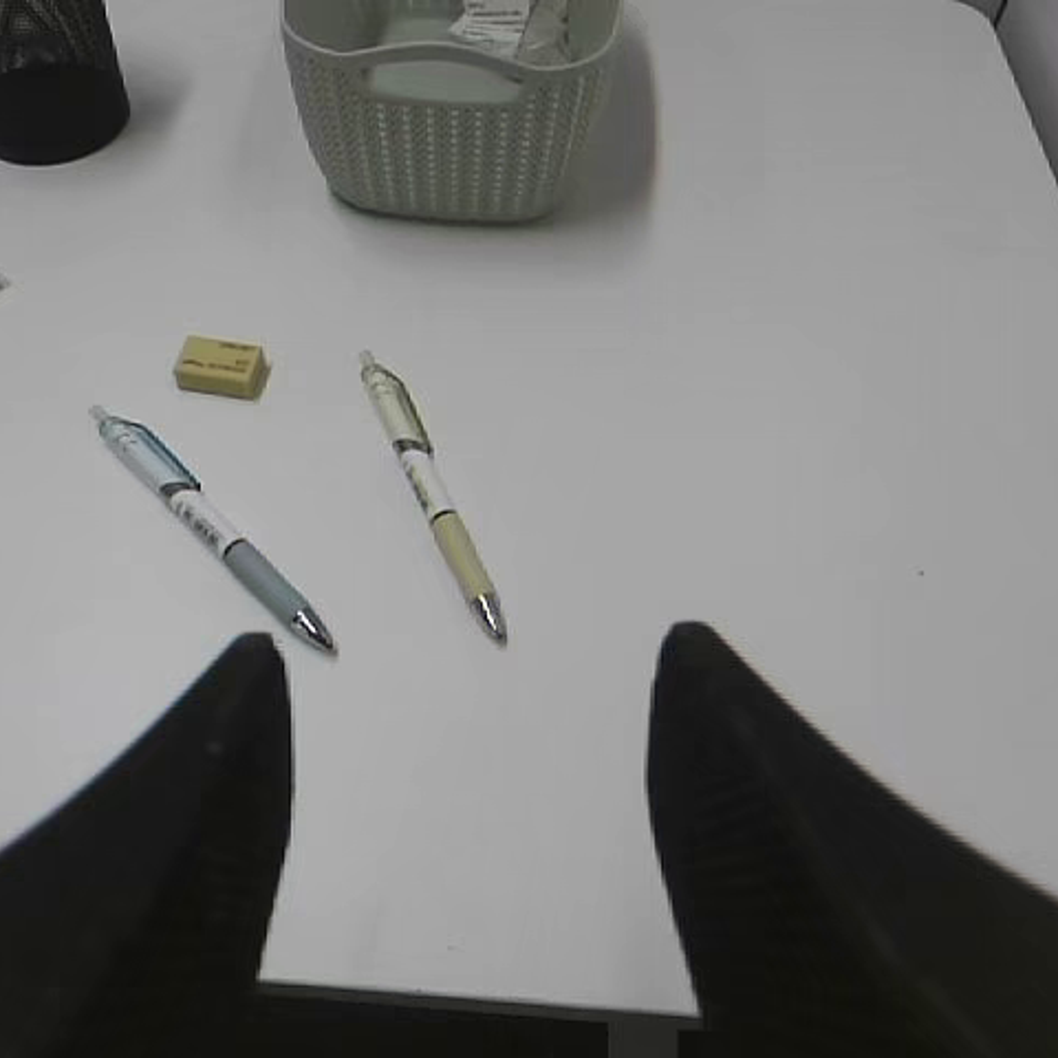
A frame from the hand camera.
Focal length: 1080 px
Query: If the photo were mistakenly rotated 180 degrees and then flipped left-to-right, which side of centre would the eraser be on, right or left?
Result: left
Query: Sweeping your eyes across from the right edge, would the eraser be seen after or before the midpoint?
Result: after
